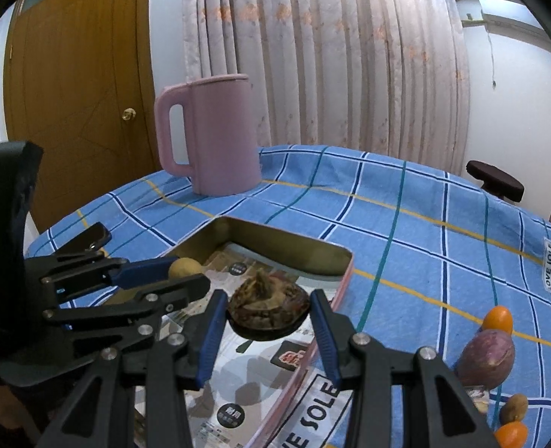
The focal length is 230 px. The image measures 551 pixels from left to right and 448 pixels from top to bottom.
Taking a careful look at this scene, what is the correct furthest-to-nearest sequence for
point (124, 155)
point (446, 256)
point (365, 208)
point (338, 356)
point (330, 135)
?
point (330, 135), point (124, 155), point (365, 208), point (446, 256), point (338, 356)

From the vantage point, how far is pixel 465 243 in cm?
24.3

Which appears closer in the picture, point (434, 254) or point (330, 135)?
point (434, 254)

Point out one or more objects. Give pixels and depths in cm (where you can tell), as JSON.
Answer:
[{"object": "purple fruit", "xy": [487, 358]}, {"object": "tin", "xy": [293, 243], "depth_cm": 21.3}, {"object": "small nut-like fruit", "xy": [514, 407]}, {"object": "tan fruit", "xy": [185, 268], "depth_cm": 15.2}]

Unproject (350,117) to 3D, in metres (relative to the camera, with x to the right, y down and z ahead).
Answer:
(0.428, -0.607, 1.170)

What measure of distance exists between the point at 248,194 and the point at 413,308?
12.43 inches

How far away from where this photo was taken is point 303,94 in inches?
39.95

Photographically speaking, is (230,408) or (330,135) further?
(330,135)

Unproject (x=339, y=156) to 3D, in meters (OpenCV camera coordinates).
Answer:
(0.118, -0.124, 0.402)

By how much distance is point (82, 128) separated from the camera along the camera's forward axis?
66.3 cm

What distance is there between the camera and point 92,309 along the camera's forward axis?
81mm

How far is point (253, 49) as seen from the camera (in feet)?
2.618

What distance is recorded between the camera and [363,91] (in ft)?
3.648

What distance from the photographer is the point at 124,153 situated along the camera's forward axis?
2.791ft

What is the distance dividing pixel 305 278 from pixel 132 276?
0.154 m

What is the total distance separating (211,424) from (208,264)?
167mm

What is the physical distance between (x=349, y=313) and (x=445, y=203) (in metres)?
0.252

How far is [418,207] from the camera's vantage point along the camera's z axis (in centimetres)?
30.7
